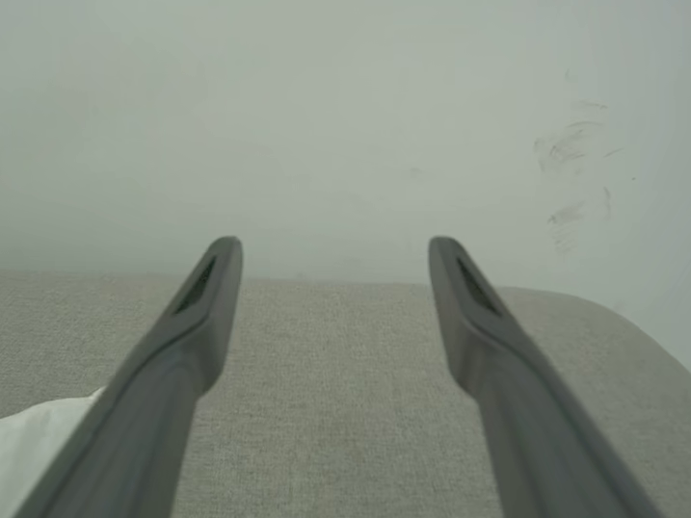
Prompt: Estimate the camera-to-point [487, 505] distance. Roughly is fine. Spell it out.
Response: two hundred fifty-eight millimetres

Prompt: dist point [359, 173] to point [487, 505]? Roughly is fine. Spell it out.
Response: four hundred seventeen millimetres

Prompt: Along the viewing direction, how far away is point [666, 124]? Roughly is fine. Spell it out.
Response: five hundred ninety-one millimetres

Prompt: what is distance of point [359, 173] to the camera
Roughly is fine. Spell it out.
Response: five hundred ninety-four millimetres

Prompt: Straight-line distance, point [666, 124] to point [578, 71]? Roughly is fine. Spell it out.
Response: one hundred forty-four millimetres

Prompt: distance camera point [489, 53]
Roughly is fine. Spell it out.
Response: five hundred thirty-nine millimetres

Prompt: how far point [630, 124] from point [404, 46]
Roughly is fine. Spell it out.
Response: three hundred seven millimetres

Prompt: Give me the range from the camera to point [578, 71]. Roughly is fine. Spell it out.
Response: five hundred fifty-four millimetres

